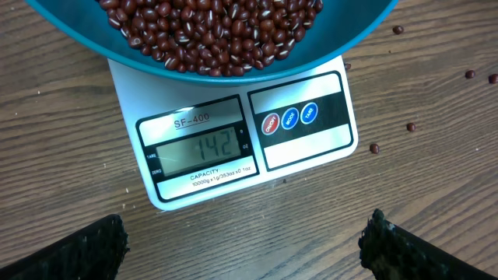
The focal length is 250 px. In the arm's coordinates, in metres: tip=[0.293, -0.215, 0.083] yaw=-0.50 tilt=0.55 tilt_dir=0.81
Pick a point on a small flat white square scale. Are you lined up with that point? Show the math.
Small flat white square scale: at (233, 148)
Spot straight below the gripper: (229, 195)
Gap right in the picture: about 0.001 m
Gap up in the picture: about 0.034 m
Picture right, in the arm's axes = (cos(yaw), sin(yaw)) = (cos(-0.50), sin(-0.50)) = (0.878, -0.479)
Picture up, in the arm's axes = (-sin(yaw), cos(yaw)) = (0.479, 0.878)
Move = gap right * picture right + gap up * picture up = 0.001 * (0.878, -0.479) + 0.034 * (0.479, 0.878) = (0.017, 0.029) m
New position = tip + move = (0.293, -0.215) + (0.017, 0.029) = (0.310, -0.186) m
Distance to move = sqrt(0.017^2 + 0.029^2) = 0.034 m
Lined up (within 0.02 m)? 0.034 >= 0.02, so no
